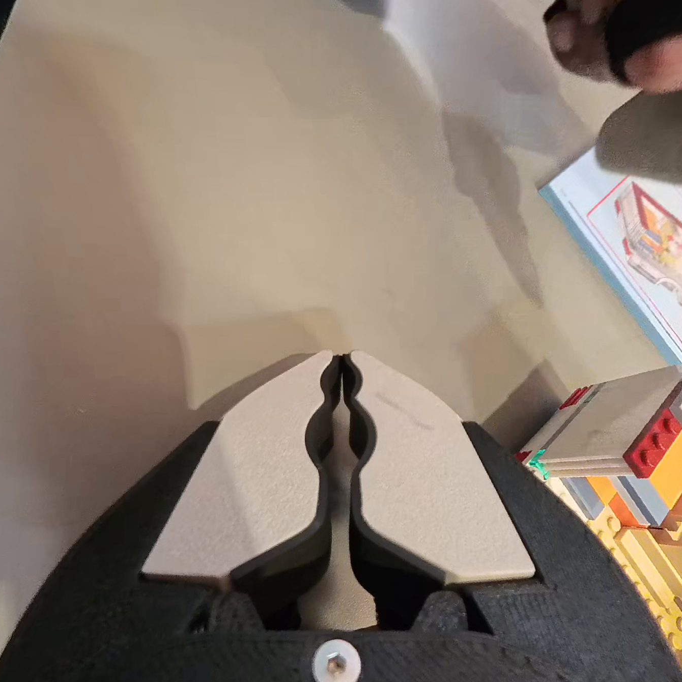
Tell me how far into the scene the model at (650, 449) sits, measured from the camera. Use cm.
11.2
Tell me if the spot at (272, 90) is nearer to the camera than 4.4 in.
no
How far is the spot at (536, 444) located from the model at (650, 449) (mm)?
45
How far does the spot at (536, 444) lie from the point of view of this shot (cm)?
15.5
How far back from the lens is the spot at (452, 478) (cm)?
7.8
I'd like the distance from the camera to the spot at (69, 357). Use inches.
5.0
